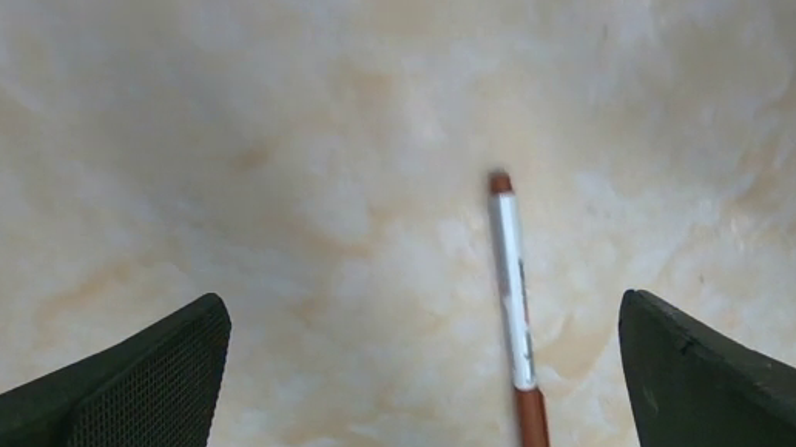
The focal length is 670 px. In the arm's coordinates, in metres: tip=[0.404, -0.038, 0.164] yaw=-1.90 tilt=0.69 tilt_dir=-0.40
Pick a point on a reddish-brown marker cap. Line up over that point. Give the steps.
Reddish-brown marker cap: at (534, 423)
Where the gripper would land: (405, 205)
Gap right in the picture ≈ 0.061 m
Gap up in the picture ≈ -0.105 m
Picture right, in the arm's axes = (cos(yaw), sin(yaw)) = (cos(-1.90), sin(-1.90)) = (-0.323, -0.946)
Picture up, in the arm's axes = (-sin(yaw), cos(yaw)) = (0.946, -0.323)
Move = gap right * picture right + gap up * picture up = 0.061 * (-0.323, -0.946) + (-0.105) * (0.946, -0.323) = (-0.119, -0.024) m
New position = tip + move = (0.404, -0.038) + (-0.119, -0.024) = (0.285, -0.062) m
Length of the move = sqrt((-0.119)^2 + (-0.024)^2) = 0.121 m
Lined up already (within 0.02 m)? 0.121 >= 0.02, so no
